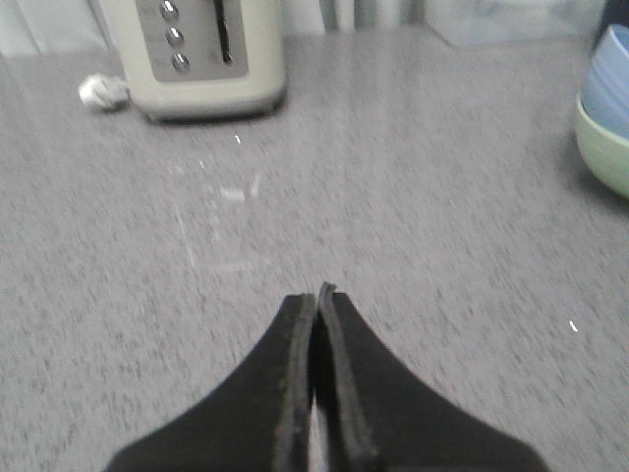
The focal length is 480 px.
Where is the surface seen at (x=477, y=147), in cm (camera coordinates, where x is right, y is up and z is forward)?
(13.9, 5.8, 41.7)

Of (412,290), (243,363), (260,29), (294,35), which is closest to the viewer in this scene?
(243,363)

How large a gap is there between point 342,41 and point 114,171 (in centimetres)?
36.9

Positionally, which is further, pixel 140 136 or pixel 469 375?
pixel 140 136

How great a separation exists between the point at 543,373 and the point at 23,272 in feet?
1.02

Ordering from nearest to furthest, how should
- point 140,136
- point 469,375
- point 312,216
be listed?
1. point 469,375
2. point 312,216
3. point 140,136

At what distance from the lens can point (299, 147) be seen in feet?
1.40

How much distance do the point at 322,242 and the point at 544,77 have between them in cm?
36.0

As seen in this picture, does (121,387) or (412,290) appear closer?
(121,387)

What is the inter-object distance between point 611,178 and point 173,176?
0.33 meters

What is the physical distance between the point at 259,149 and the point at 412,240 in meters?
0.17

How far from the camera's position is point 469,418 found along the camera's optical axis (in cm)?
6.8

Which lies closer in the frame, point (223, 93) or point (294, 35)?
point (223, 93)

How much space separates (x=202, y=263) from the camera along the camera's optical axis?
0.31 metres

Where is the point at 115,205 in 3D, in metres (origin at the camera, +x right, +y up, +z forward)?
(-0.152, 0.007, 0.369)

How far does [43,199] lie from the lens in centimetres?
37.8

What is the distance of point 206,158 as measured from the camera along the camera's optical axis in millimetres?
417

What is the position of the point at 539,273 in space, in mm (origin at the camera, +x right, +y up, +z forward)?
(136, -36, 295)

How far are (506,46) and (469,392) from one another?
49.9 cm

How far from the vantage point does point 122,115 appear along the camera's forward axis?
488 millimetres

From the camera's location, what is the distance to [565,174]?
37.9 cm

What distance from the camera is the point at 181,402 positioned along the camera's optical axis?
23.5 centimetres

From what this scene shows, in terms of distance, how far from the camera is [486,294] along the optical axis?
0.28 m
